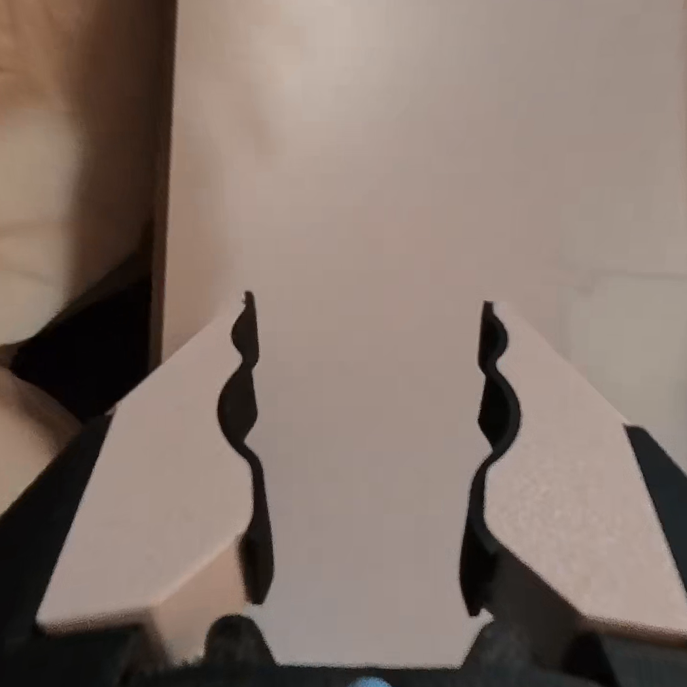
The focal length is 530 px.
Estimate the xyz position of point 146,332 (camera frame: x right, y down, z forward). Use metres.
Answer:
(-0.115, -0.005, 0.321)

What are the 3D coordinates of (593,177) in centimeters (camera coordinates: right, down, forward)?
(15.0, -9.7, 30.7)

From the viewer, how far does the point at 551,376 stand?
9.9cm

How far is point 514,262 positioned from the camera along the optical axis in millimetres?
274

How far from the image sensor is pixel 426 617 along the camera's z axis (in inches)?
9.29

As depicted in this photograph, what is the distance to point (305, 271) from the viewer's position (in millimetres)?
221

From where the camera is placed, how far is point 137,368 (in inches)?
12.86

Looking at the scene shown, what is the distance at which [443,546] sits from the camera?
24.2cm

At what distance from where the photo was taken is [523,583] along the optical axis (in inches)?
2.61

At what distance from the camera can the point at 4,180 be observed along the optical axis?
0.787 ft

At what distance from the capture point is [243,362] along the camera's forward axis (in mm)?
106

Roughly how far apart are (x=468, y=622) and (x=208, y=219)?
0.216m

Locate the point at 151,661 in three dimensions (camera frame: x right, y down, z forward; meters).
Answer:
(-0.022, 0.038, 0.063)
